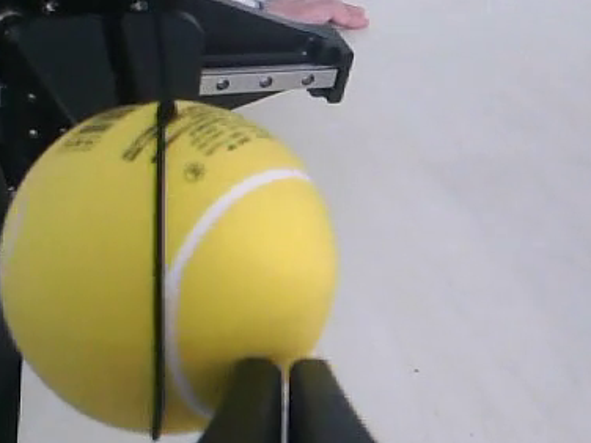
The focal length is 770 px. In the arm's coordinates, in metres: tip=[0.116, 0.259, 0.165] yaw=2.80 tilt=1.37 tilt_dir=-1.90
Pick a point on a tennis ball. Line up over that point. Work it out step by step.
Tennis ball: at (168, 286)
Spot straight below the gripper: (288, 410)
Offset right in the picture ≈ -0.016 m
Offset up in the picture ≈ 0.005 m
Picture right, in the arm's axes = (cos(yaw), sin(yaw)) = (cos(2.80), sin(2.80)) = (-0.942, 0.335)
Picture up, in the arm's axes = (-sin(yaw), cos(yaw)) = (-0.335, -0.942)
Move = offset right × picture right + offset up × picture up = -0.016 × (-0.942, 0.335) + 0.005 × (-0.335, -0.942) = (0.013, -0.010) m
Goal = tip + move = (0.116, 0.259) + (0.013, -0.010) = (0.129, 0.249) m
Length of the move = √(0.013² + (-0.010)²) = 0.016 m
Already lined up (within 0.02 m)? 0.016 < 0.02, so yes
